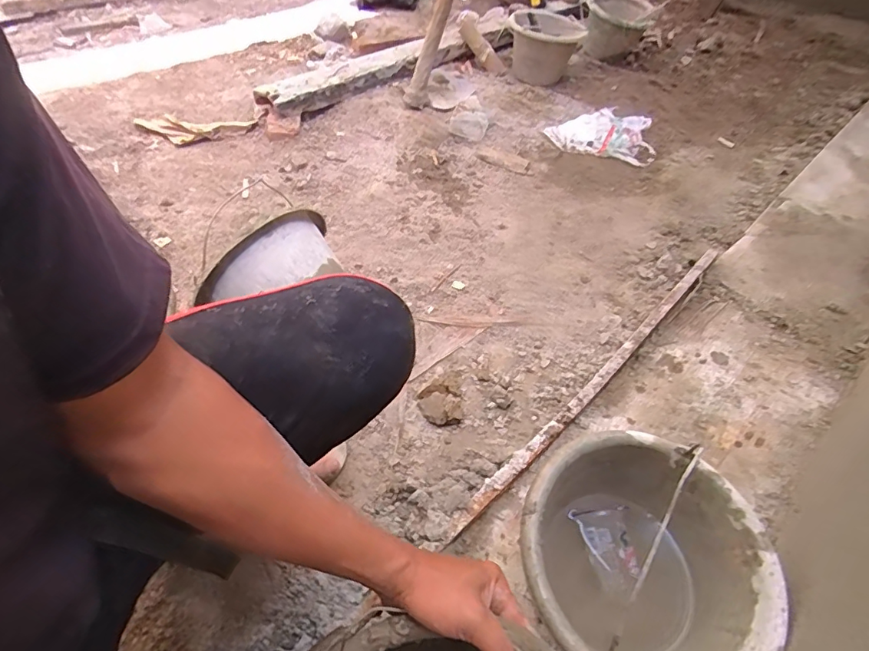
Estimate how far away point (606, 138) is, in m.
1.319
